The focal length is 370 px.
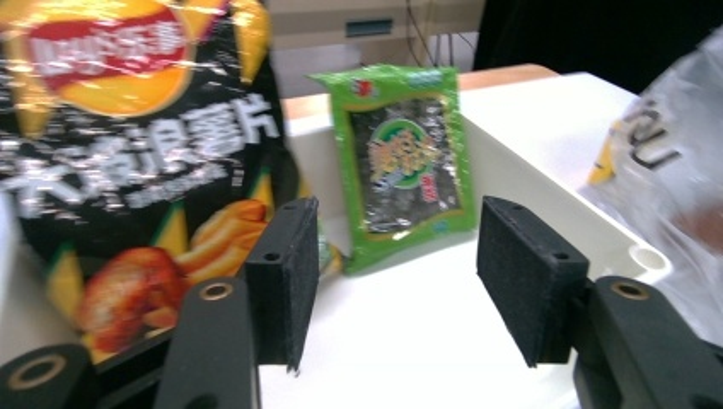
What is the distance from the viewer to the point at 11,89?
0.454 ft

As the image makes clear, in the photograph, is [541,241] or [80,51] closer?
[541,241]

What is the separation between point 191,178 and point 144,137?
2.6 cm

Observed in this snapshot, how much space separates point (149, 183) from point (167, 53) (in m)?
0.058

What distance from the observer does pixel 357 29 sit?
1.477m

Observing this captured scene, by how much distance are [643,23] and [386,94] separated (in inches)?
54.19

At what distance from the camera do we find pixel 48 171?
0.145 m

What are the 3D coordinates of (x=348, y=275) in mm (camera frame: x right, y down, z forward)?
(-10, 51, 266)

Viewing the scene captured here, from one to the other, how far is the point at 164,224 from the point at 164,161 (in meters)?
0.028

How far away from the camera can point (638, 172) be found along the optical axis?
260mm

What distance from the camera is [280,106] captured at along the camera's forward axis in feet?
0.652

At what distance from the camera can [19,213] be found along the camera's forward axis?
0.143 meters

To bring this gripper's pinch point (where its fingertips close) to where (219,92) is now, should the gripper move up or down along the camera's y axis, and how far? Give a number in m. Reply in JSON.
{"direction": "up", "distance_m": 0.055}

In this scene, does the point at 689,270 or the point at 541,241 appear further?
the point at 689,270

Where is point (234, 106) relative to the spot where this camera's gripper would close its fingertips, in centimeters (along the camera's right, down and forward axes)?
(-7.2, -4.9, 6.7)

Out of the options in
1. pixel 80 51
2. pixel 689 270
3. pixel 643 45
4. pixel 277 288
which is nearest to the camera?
pixel 277 288

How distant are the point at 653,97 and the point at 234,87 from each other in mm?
290

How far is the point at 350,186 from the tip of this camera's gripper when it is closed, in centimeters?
14.1

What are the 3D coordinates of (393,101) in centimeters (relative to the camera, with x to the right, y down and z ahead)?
(2.2, -7.3, 26.2)

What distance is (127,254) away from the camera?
0.161 meters

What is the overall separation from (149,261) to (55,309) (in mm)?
63

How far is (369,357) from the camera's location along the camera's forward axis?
221 millimetres

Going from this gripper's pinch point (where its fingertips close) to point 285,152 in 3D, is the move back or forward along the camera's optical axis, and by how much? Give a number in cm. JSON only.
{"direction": "forward", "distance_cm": 8.9}

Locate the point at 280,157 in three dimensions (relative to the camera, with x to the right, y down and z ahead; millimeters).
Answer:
(-44, -25, 196)

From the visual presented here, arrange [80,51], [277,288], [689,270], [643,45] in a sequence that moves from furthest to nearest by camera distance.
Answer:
[643,45], [689,270], [80,51], [277,288]

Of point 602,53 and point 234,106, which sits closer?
point 234,106

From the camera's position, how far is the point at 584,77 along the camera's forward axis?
23.51 inches
